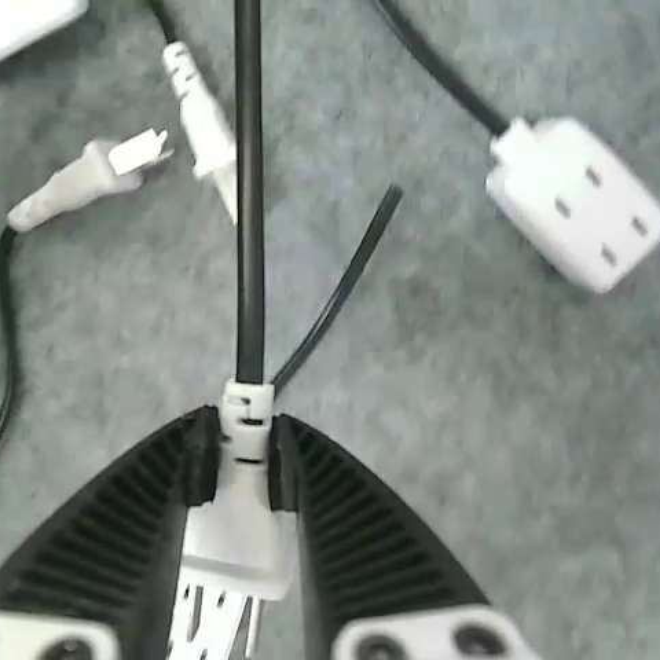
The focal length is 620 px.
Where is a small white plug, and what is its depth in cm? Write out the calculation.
Location: (563, 186)
Edge pixels: (506, 132), (638, 263)
Size in the image = √((638 - 506)² + (263 - 132)²) = 186 px
True size ≈ 5.6 cm
Distance from the camera = focal length · true size / size in the image = 620 · 5.6 / 186 = 18.7 cm
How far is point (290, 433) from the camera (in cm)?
12.1
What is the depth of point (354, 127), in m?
0.192
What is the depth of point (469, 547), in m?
0.235
